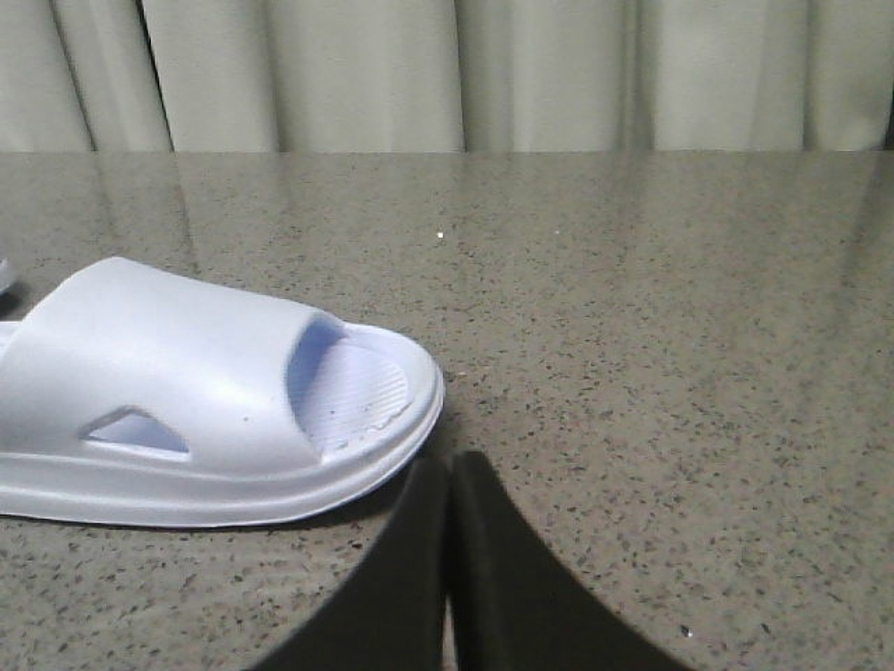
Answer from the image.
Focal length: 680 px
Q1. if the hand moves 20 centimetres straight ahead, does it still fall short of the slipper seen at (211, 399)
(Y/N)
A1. N

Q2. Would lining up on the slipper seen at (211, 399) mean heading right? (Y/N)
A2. N

